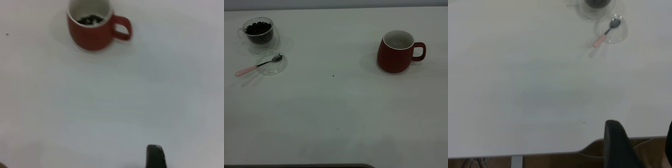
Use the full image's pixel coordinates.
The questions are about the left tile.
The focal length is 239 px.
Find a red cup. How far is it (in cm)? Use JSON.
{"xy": [90, 29], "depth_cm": 42.0}
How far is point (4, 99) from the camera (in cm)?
46.2
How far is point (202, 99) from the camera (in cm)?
48.1
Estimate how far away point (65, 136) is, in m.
0.45
